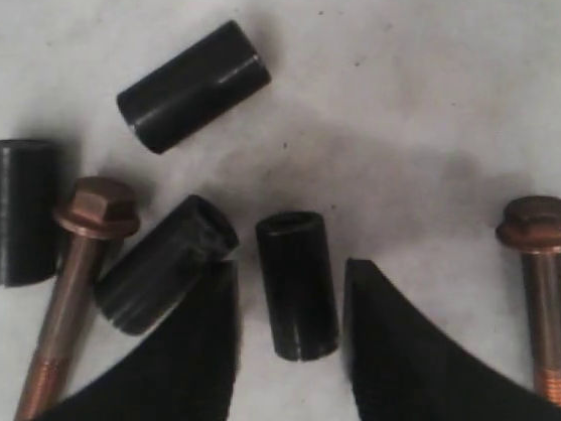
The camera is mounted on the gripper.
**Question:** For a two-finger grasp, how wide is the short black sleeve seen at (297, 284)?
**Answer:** 1.7 cm

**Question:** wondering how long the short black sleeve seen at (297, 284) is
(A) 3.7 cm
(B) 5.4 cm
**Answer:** (A)

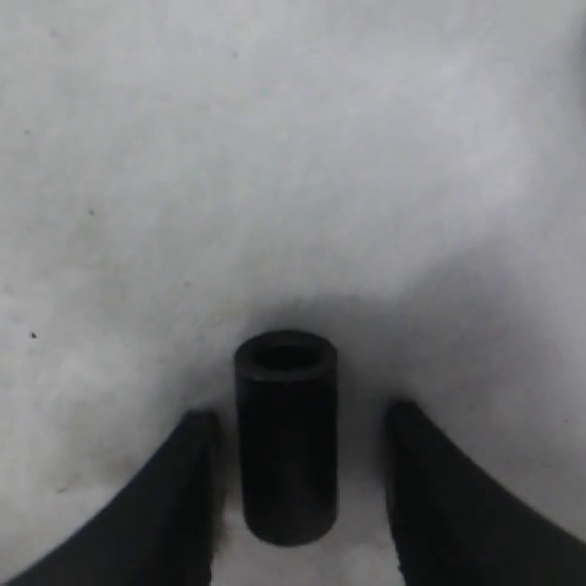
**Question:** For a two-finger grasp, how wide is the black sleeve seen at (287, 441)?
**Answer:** 1.7 cm

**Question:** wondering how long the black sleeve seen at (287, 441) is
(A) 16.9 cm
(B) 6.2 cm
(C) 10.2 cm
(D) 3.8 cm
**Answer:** (D)

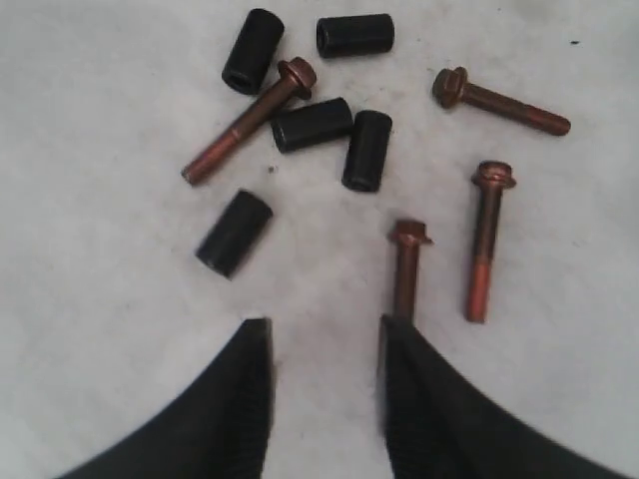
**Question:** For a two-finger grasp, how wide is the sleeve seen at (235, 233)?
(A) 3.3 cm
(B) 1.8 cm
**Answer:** (B)

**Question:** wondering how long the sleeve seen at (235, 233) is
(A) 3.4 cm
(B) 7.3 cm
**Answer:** (A)

